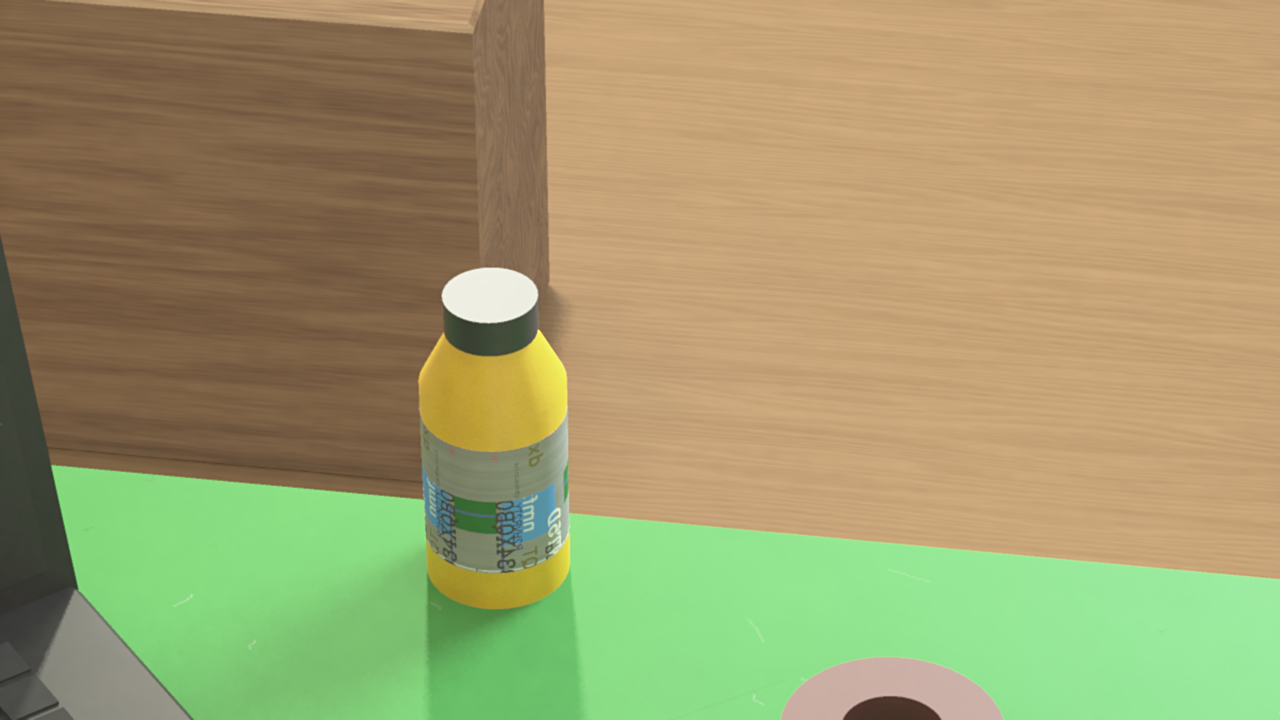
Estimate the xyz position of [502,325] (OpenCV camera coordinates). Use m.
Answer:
(-0.043, -0.011, 1.221)

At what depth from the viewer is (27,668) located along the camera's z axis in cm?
123.3

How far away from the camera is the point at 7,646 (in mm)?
1242

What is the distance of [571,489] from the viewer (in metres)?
2.791

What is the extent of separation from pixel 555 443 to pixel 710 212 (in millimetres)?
1832

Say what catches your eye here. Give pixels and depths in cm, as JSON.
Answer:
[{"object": "bottle", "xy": [494, 447], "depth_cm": 123.8}]

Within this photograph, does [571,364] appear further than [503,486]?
Yes

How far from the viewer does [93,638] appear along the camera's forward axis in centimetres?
124.6

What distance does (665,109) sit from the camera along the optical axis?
3.197 m

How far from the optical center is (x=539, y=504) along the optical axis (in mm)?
1257

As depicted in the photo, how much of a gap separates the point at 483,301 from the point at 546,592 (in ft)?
0.357

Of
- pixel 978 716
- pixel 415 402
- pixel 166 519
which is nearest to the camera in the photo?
pixel 978 716

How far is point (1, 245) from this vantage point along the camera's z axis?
121.9 centimetres

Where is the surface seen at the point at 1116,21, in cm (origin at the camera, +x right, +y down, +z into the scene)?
(40.1, -28.5, 330.6)

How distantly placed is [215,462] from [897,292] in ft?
1.783

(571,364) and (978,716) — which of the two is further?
(571,364)

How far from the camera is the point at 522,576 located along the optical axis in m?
1.271

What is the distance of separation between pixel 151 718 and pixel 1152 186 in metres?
1.983
